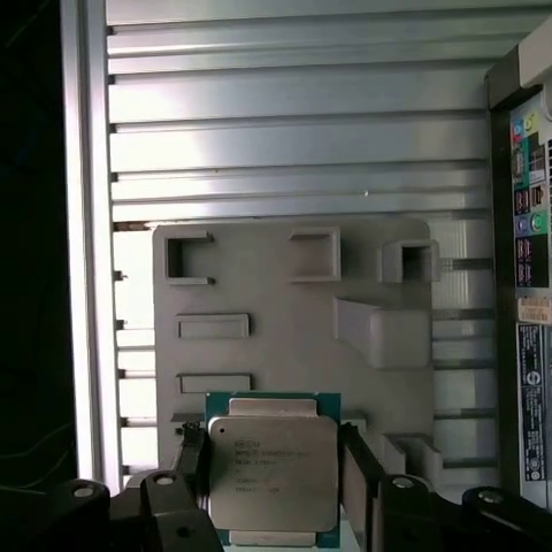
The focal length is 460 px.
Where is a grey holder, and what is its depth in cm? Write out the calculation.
Location: (393, 338)
Opposite edges: (376, 368), (385, 309)
Span in pixels = √((385 - 376)² + (368 - 309)²) = 60 px
Real span ≈ 2.9 cm
Distance = focal length × real span / span in pixels = 460 × 2.9 / 60 = 22.2 cm
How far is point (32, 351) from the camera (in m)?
1.213
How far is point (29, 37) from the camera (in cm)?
118.5
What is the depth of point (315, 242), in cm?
35.5
